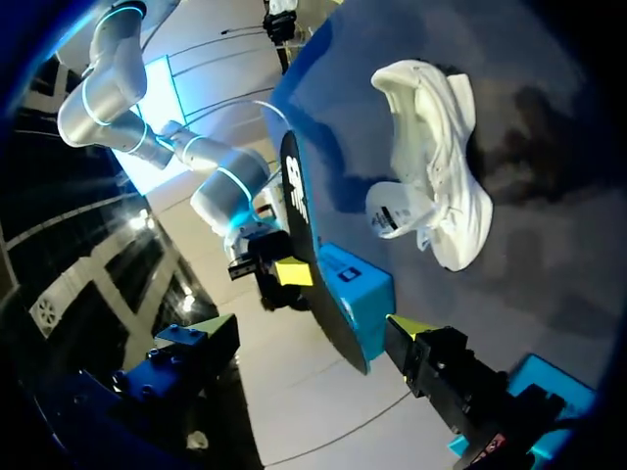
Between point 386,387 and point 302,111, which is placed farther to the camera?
point 386,387

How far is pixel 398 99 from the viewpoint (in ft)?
0.61

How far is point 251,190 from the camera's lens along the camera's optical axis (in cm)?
39.6

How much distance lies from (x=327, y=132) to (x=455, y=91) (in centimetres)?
38.4

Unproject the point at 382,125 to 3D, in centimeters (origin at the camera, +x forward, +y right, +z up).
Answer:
(32.1, 12.9, 20.8)

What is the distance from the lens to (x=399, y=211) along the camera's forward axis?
21.6cm

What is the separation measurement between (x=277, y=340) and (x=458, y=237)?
8.424ft

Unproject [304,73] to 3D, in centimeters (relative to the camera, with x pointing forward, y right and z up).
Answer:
(43.2, -2.1, 45.3)

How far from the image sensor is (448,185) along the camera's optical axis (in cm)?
17.2

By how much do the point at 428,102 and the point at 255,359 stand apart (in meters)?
2.71

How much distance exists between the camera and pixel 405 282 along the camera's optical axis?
1.529 feet

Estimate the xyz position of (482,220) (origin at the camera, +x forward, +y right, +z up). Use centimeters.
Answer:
(20.0, 22.1, 2.5)

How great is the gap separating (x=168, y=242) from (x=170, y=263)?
633 millimetres

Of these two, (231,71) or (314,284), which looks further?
(231,71)

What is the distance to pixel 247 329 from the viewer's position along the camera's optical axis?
2.54 metres

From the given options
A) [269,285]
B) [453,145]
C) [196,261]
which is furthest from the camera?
[196,261]

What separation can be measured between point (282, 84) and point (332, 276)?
2.168 ft

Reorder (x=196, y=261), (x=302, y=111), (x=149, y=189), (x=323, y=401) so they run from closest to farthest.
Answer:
(x=302, y=111) < (x=149, y=189) < (x=323, y=401) < (x=196, y=261)

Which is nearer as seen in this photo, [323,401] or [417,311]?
[417,311]

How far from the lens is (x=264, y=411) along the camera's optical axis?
151.9 centimetres

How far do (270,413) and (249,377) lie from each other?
574 millimetres

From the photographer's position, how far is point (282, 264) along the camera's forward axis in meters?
0.20

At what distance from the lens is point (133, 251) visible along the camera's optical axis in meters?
3.73
